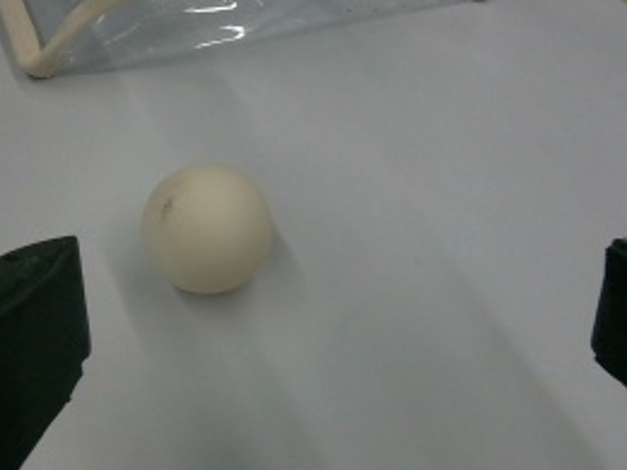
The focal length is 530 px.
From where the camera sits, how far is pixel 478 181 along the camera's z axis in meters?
0.219

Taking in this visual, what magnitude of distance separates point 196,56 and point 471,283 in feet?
0.495

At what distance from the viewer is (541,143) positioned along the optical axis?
0.784 ft

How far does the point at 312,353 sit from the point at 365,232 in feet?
0.169

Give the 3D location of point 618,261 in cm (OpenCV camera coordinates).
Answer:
(4.7, 0.4, 8.3)

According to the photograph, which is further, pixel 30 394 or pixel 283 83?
pixel 283 83

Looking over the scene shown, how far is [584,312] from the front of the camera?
0.194m

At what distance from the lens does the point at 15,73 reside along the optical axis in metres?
0.207

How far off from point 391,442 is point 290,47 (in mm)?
177

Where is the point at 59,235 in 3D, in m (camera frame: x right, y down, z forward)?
(-0.085, 0.000, 0.172)

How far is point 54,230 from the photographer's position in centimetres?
17.3

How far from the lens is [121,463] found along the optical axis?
14.0cm

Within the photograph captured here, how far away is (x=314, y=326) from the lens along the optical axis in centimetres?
17.2

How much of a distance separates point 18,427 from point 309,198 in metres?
0.144

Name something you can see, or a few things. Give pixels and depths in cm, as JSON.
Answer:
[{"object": "ball", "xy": [208, 227], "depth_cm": 14.2}]

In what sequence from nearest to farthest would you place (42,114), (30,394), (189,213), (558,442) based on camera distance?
(30,394)
(189,213)
(558,442)
(42,114)

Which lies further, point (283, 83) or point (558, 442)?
point (283, 83)

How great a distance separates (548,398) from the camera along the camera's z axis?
0.568 ft
